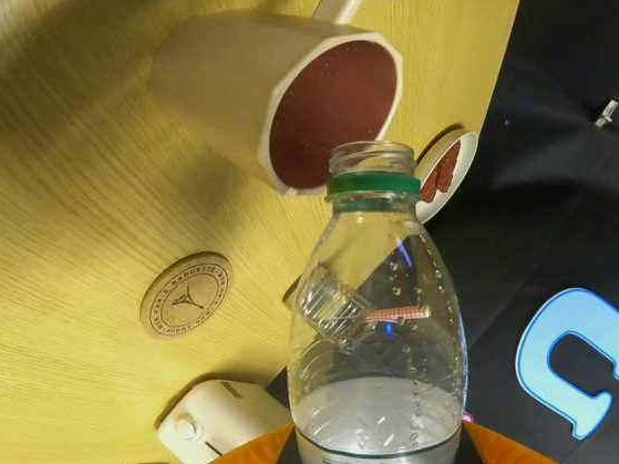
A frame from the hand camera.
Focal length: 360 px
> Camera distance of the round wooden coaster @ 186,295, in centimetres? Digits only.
26.9
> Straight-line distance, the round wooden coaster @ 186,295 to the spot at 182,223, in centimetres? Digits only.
7.2
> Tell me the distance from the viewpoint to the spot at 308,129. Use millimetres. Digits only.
185
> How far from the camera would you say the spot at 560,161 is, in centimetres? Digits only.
81.3
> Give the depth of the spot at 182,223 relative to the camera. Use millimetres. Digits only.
234
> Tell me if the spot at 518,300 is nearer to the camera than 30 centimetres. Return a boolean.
False
